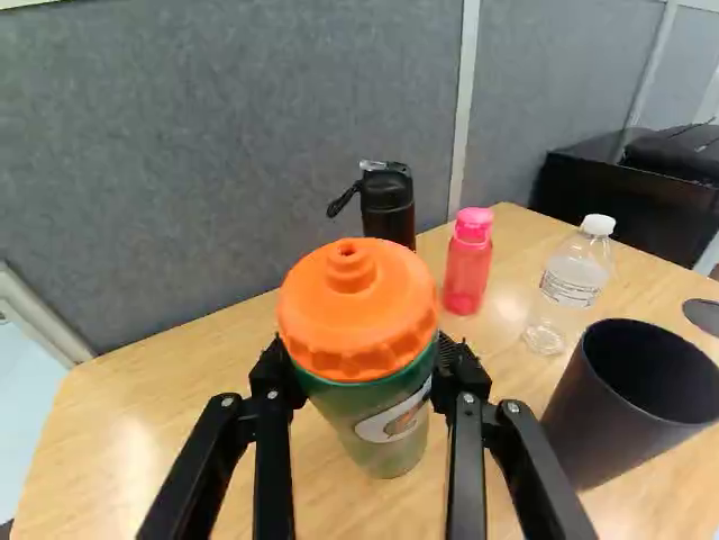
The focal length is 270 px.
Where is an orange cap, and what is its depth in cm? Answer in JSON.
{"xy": [357, 300], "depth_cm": 9.6}
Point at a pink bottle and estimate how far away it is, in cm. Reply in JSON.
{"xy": [470, 244], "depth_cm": 38.0}
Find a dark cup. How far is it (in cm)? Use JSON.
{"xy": [637, 388], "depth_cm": 23.4}
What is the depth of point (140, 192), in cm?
40.3
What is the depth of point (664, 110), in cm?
108.7
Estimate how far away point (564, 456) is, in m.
0.24
